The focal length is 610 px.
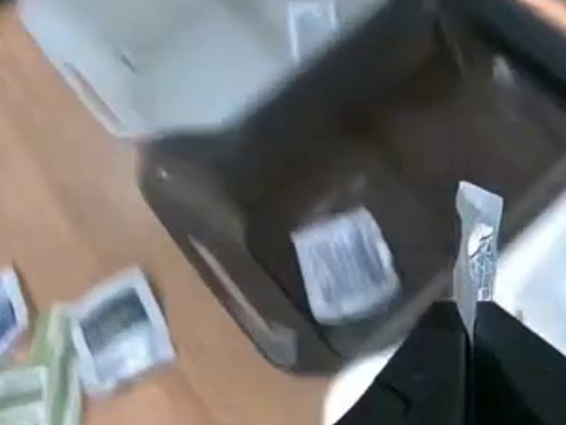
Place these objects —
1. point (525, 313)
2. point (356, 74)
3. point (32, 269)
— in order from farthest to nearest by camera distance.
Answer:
point (32, 269) → point (356, 74) → point (525, 313)

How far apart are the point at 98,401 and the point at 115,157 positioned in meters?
0.145

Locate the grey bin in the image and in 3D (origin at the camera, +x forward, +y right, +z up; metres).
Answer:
(534, 32), at (0.281, 0.123, 0.089)

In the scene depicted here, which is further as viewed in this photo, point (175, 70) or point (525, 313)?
point (175, 70)

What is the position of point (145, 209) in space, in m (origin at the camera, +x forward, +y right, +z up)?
(0.373, -0.075, 0.001)

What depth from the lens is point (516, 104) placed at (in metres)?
0.308

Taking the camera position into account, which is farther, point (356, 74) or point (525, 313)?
point (356, 74)

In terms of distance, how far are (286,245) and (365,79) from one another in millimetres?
99

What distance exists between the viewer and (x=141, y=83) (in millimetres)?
410

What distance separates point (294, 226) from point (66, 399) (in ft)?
0.476

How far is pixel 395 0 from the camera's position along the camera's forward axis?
0.306 meters

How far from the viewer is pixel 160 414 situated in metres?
0.319

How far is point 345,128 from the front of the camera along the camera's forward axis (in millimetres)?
341

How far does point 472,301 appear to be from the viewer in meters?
0.099

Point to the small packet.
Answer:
(476, 249)

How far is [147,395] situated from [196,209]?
0.101 m

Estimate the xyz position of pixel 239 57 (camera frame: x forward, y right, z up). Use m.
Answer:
(0.390, -0.024, 0.096)

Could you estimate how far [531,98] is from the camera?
30.5 centimetres

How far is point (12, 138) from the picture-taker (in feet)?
1.429
